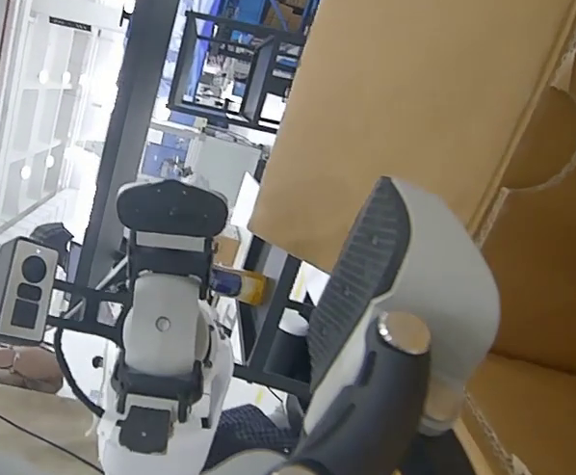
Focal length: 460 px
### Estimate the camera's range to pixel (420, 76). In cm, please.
It's roughly 28.0 cm from the lens.

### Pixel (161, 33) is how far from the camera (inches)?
It's about 31.7 in away.

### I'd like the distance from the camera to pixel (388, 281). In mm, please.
Close to 87 mm.

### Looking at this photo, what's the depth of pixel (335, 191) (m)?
Depth: 0.318 m.

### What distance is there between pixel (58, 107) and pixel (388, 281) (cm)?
Just about 610.0 cm.

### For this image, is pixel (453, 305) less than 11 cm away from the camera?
yes

